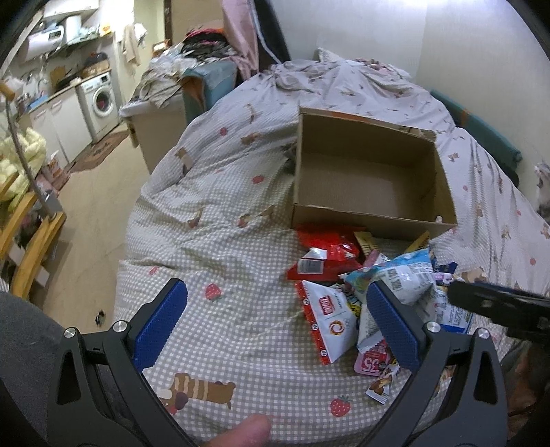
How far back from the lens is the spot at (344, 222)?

28.7 centimetres

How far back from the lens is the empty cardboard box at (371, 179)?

39.5 centimetres

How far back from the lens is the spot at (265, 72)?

106.6 centimetres

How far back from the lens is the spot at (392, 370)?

17.0 centimetres

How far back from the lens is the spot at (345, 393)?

16.4 centimetres

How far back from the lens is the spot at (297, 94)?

83.6 centimetres

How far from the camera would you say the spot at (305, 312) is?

22.4 centimetres

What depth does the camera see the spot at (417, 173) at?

38.3 centimetres

